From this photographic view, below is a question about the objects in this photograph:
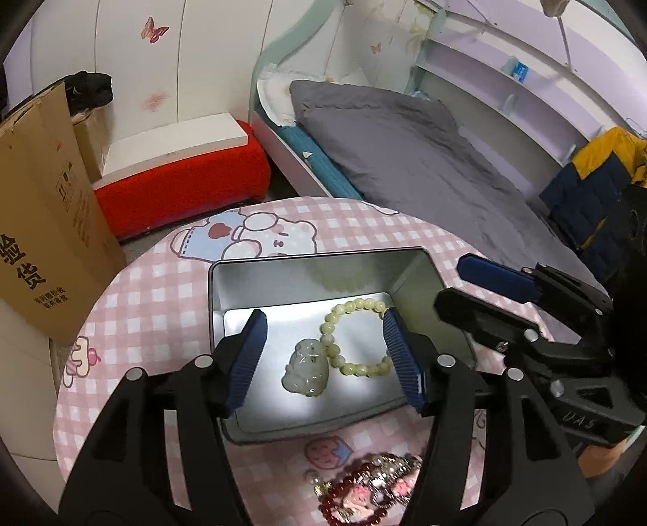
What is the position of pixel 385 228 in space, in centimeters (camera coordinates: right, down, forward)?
(6.7, -2.3, 27.2)

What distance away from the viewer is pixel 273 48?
878mm

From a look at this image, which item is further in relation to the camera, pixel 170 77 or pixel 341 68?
pixel 341 68

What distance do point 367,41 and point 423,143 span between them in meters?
0.766

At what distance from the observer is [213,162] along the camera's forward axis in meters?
0.868

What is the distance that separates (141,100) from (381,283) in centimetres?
121.2

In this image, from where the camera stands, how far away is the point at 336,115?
36.03 inches

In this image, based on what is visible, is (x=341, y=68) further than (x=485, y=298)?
Yes

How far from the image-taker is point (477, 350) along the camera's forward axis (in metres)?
0.199

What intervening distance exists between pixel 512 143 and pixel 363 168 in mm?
1098

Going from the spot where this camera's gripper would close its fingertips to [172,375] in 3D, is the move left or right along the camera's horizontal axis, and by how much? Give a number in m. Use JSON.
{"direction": "left", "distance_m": 0.055}

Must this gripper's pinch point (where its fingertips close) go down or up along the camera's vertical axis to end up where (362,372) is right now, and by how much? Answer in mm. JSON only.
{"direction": "down", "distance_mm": 54}

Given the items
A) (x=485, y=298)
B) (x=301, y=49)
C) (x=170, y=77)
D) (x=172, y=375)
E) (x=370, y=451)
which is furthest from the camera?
(x=301, y=49)

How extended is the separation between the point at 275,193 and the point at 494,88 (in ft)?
4.728

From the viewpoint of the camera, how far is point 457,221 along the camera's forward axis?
0.689 m

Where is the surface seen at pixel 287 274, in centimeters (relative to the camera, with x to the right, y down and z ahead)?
(-2.3, 1.5, 15.1)

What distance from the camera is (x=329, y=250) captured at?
0.755ft

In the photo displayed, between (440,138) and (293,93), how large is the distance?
28.70 inches

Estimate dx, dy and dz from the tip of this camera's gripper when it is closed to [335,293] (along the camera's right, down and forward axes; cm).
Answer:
(0.8, -0.1, 6.0)

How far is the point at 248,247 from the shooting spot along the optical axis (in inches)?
8.32

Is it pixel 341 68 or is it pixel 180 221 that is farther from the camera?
pixel 341 68

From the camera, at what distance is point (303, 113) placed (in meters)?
0.905

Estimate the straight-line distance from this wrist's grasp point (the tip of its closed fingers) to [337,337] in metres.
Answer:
0.059

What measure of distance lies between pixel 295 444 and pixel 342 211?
8.76 inches

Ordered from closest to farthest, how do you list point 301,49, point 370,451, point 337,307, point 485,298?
point 370,451 < point 337,307 < point 485,298 < point 301,49

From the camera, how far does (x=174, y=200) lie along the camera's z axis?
2.853ft

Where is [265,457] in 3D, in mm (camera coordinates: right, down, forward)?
(-39, 134, 116)
